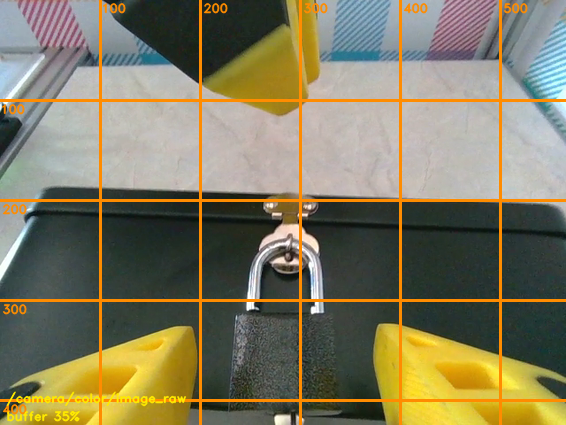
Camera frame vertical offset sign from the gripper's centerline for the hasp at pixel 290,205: up
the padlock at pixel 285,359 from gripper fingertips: 10 mm
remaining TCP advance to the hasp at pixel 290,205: 64 mm
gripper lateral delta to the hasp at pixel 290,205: right by 3 mm
